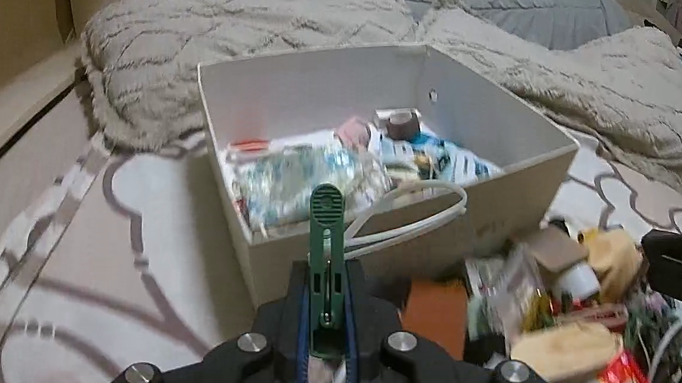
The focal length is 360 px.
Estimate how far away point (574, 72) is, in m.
0.548
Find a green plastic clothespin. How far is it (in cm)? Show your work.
Location: (327, 269)
Opposite edges: (309, 271), (345, 271)
Apparent span = 345 - 309 = 36 px
Real span ~ 1.1 cm
Depth = focal length * real span / apparent span = 360 * 1.1 / 36 = 11.0 cm
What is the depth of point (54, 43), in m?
0.747
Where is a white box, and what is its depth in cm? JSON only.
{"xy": [301, 92], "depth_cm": 43.4}
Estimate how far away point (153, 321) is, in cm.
23.2
